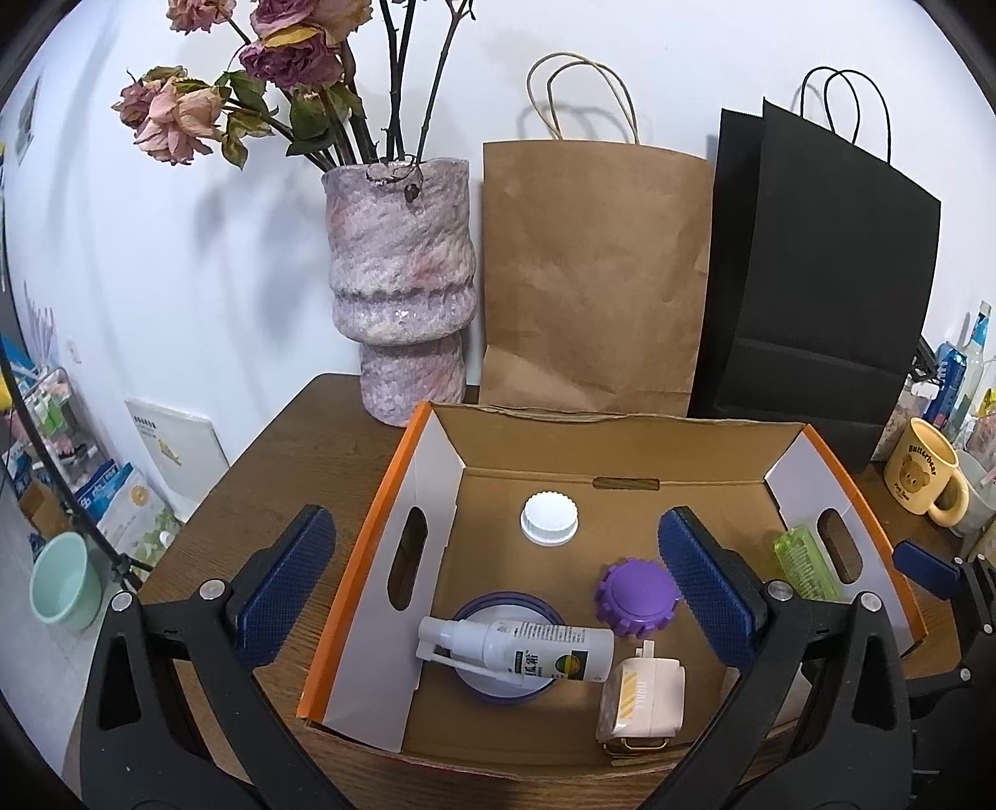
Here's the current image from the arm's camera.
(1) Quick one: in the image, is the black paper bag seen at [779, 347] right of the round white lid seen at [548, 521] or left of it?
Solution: right
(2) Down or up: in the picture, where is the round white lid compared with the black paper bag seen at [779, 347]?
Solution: down
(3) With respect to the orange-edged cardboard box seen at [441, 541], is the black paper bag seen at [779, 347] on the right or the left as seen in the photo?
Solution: right
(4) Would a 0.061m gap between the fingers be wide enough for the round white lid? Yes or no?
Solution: yes
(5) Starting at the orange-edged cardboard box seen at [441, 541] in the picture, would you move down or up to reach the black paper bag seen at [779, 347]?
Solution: up
